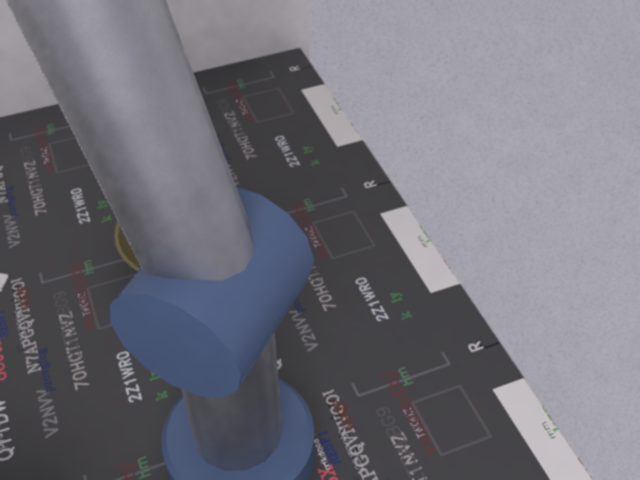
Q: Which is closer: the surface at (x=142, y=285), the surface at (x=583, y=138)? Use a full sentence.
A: Of the surface at (x=142, y=285) and the surface at (x=583, y=138), the camera is closer to the surface at (x=142, y=285).
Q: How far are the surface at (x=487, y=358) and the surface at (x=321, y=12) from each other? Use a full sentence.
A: Measured point to point, the surface at (x=487, y=358) and the surface at (x=321, y=12) are 230.0 centimeters apart.
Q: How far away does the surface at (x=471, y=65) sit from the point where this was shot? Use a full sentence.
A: The camera sees the surface at (x=471, y=65) at a depth of 257.9 centimeters.
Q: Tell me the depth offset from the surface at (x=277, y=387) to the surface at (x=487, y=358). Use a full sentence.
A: The surface at (x=487, y=358) is more remote from the camera than the surface at (x=277, y=387) by 12.7 centimeters.
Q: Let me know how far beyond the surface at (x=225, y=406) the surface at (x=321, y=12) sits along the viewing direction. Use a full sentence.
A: With the surface at (x=225, y=406) set to zero depth, the surface at (x=321, y=12) sits at 229.1 centimeters.
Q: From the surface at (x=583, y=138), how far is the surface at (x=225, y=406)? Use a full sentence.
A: A straight line from the surface at (x=583, y=138) to the surface at (x=225, y=406) would be 202.4 centimeters long.
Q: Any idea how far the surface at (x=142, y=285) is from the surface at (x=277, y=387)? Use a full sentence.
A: The direct distance between the surface at (x=142, y=285) and the surface at (x=277, y=387) works out to 14.8 centimeters.
